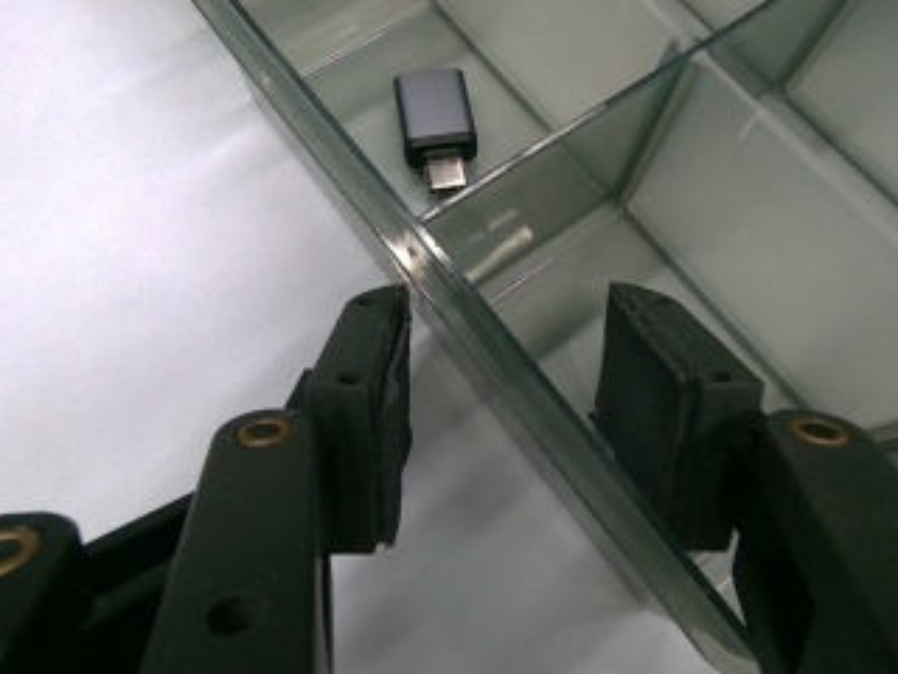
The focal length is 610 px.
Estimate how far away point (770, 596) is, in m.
0.053
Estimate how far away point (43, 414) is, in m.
0.106
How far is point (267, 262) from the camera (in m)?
0.117
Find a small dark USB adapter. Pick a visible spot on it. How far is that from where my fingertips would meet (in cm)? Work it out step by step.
Where the fingertips would meet: at (523, 372), depth: about 11.2 cm
Small dark USB adapter: at (430, 91), depth: about 12.1 cm
Ahead = object depth - fingertip depth = 12.1 - 11.2 = 0.9 cm
Right of the fingertips: about -1.8 cm
Down from the fingertips: about -5.5 cm
Total distance = sqrt(ahead^2 + right^2 + down^2) = sqrt(0.9^2 + (-1.8)^2 + (-5.5)^2) = 5.9 cm
